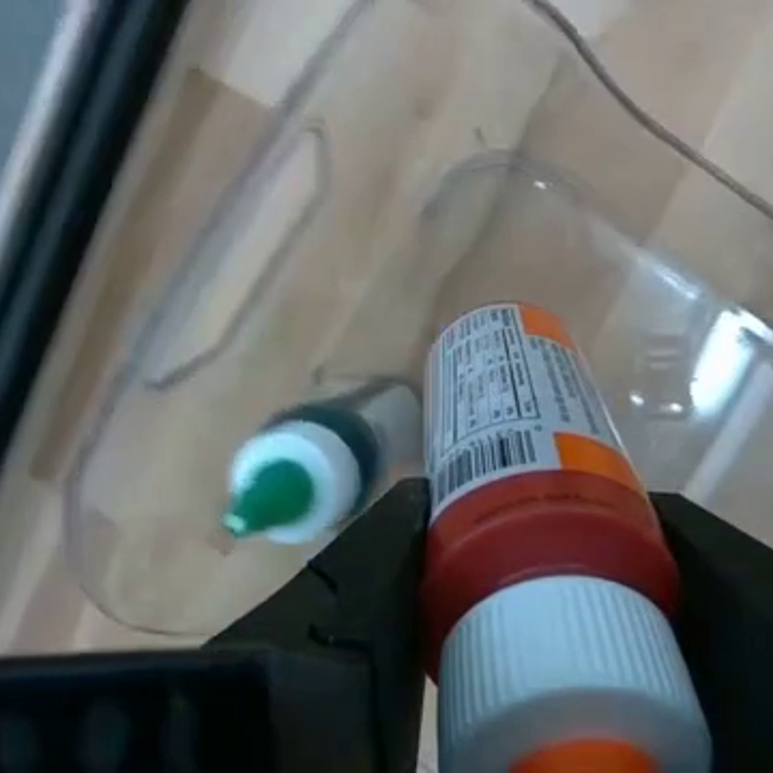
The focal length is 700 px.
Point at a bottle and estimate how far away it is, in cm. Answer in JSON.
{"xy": [548, 593], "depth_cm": 7.1}
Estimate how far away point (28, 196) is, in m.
0.251
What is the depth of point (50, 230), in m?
0.252
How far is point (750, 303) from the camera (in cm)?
24.4
